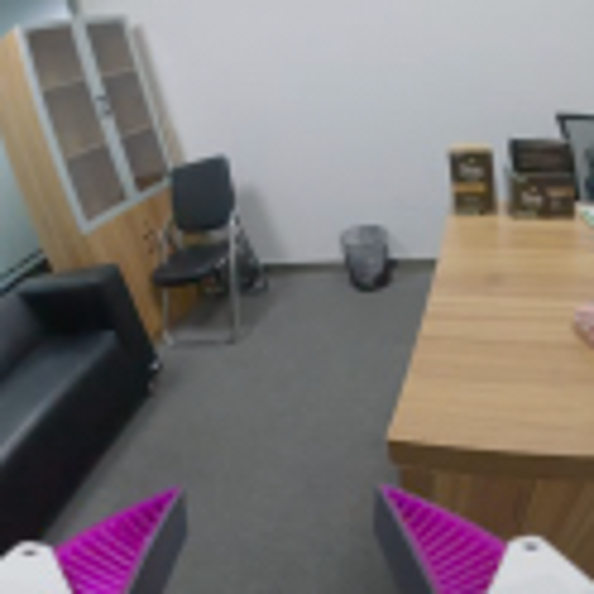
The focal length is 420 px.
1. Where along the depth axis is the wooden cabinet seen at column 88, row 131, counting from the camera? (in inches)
about 70.2 in
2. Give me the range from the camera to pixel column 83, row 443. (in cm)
about 134.3 cm
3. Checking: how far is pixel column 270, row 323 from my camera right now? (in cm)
about 209.1 cm
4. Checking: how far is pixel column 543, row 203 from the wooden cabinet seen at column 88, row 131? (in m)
about 1.954 m
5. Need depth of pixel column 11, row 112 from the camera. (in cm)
about 154.3 cm
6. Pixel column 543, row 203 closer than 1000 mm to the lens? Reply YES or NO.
YES
